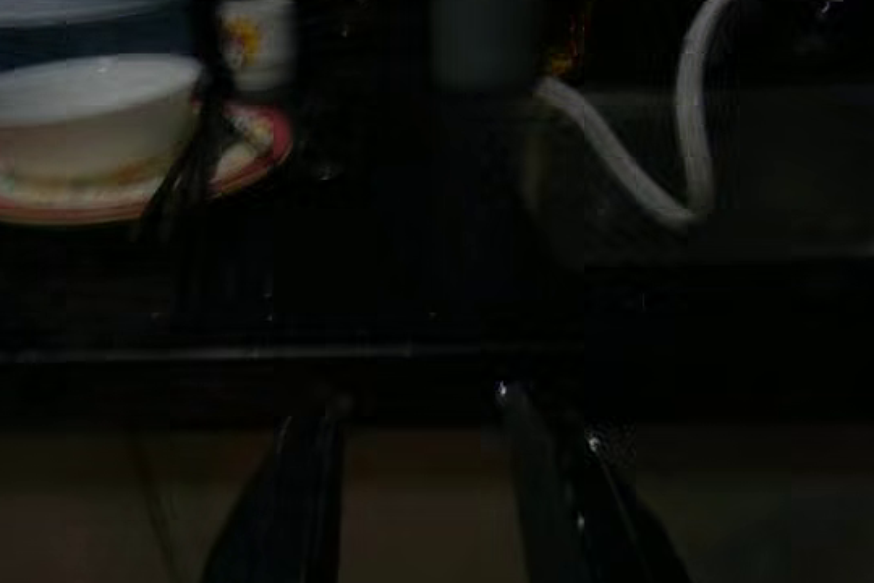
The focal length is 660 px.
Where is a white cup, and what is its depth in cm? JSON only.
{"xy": [256, 20], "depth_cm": 65.6}
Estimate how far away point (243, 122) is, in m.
0.497
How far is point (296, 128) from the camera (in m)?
0.557
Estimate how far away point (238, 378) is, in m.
0.275
